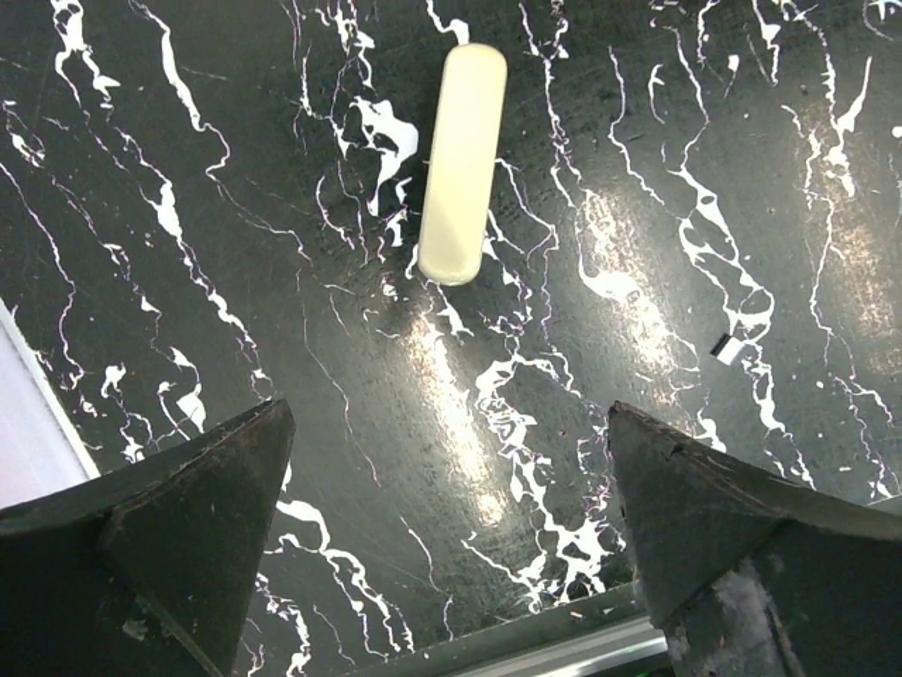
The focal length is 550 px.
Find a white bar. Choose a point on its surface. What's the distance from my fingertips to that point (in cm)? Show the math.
Where the fingertips would meet: pixel (445, 415), depth ≈ 14.9 cm
White bar: pixel (474, 78), depth ≈ 23.5 cm
Forward = object depth − fingertip depth = 23.5 − 14.9 = 8.6 cm
Right of the fingertips ≈ 1.1 cm
Down from the fingertips ≈ -13.3 cm
Straight-line distance = √(forward² + right² + down²) = √(8.6² + 1.1² + (-13.3)²) = 15.9 cm
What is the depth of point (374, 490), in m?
0.322
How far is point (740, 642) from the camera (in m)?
0.080
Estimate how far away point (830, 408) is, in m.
0.303
